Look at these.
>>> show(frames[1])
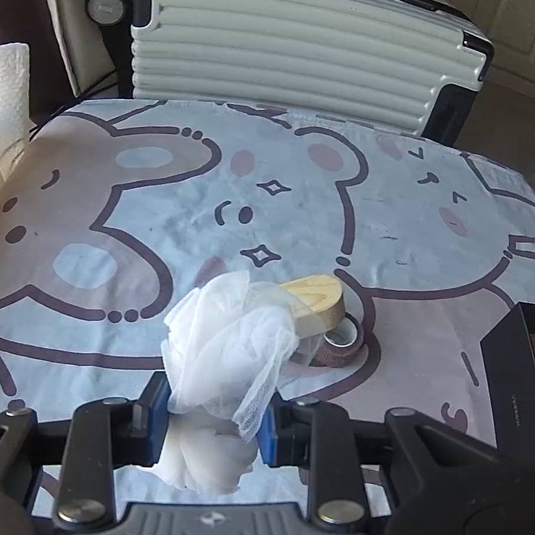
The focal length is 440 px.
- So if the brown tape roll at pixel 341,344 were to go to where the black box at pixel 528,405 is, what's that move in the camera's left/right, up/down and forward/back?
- right: 0.149 m, then down: 0.049 m, then back: 0.058 m
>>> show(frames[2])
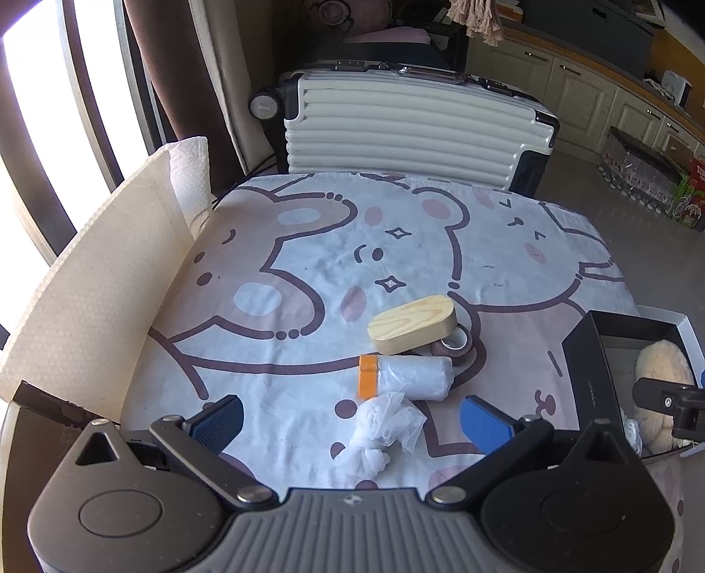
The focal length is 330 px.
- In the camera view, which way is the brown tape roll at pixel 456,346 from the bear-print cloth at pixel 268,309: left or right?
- right
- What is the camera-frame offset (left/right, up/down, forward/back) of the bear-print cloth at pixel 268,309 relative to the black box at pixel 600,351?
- left: 0.356 m, then up: 0.045 m, then forward: 0.108 m
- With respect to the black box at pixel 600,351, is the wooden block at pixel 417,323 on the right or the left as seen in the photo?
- left
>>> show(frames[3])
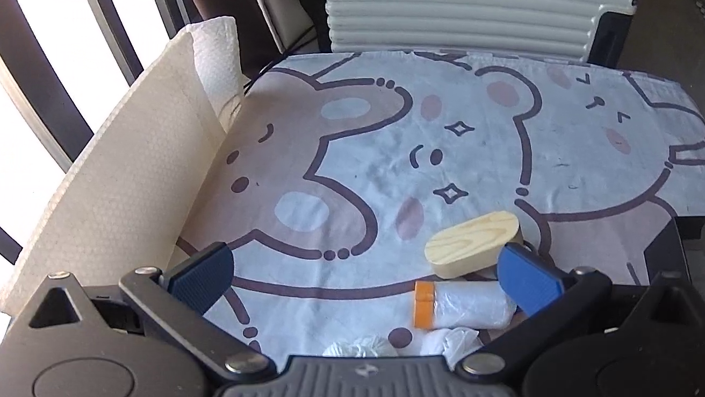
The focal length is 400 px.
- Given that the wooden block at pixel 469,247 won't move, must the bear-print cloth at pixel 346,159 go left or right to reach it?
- right
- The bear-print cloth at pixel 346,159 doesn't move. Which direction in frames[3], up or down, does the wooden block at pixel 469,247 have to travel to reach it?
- up
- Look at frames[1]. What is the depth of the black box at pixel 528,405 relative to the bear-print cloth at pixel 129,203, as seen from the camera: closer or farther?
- closer
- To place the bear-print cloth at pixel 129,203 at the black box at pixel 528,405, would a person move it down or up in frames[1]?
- down
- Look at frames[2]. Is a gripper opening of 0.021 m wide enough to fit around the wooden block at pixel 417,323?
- no
